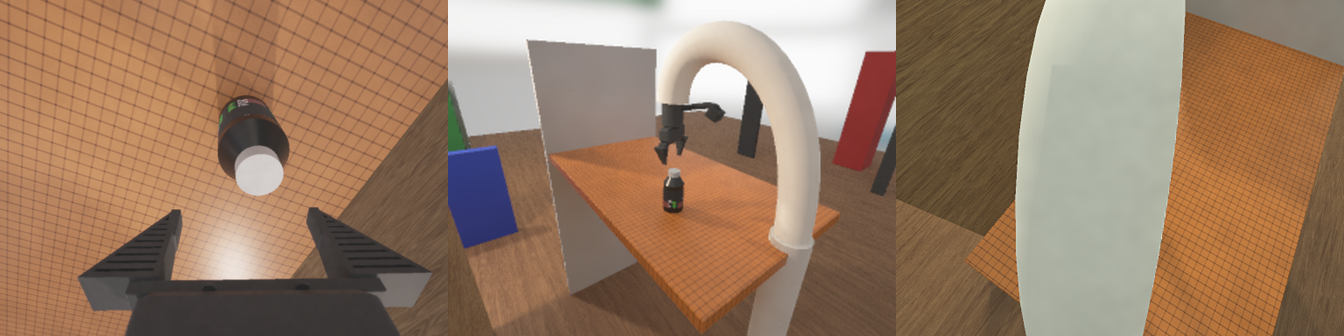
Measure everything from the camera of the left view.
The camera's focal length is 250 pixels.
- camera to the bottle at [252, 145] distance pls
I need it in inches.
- 6.4 in.
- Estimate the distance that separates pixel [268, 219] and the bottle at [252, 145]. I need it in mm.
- About 175 mm.
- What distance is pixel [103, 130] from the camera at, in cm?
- Around 25.7 cm.
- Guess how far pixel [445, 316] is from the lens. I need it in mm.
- About 466 mm from the camera.
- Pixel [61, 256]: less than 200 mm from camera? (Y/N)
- N
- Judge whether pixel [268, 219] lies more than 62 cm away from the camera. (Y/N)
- N
